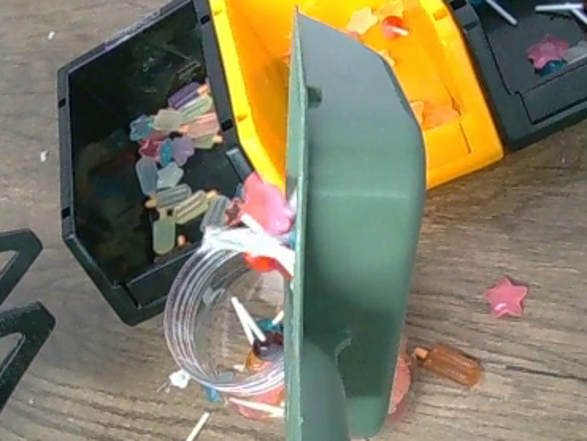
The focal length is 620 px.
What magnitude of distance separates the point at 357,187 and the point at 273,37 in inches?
13.84

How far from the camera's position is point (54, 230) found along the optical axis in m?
0.489

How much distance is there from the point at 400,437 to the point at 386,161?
0.766 ft

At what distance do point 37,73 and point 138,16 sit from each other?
4.58 inches

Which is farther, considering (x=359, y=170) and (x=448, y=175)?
(x=448, y=175)

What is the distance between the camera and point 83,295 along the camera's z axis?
1.460ft

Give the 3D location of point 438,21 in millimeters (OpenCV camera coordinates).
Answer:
(71, -97, 308)

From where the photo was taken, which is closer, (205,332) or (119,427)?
(205,332)

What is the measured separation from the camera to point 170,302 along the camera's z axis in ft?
0.786

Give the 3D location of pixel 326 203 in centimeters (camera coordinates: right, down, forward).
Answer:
(0.6, -0.3, 10.5)

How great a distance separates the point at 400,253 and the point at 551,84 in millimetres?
235

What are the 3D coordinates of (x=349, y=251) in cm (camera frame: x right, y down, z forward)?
(1.0, 0.6, 11.0)

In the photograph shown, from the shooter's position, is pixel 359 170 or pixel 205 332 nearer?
pixel 359 170

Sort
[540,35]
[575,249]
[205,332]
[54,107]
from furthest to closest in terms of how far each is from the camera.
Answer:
1. [54,107]
2. [540,35]
3. [575,249]
4. [205,332]

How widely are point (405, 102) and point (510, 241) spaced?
22.7 centimetres

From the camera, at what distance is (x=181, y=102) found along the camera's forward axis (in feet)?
1.515

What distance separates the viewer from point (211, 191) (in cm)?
42.9

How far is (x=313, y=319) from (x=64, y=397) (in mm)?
349

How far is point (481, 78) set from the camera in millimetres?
305

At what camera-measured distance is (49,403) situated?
41.4 cm

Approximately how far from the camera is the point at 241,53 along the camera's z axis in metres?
0.372

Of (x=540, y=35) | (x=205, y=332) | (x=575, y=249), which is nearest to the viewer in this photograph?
(x=205, y=332)

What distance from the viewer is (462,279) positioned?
1.072ft
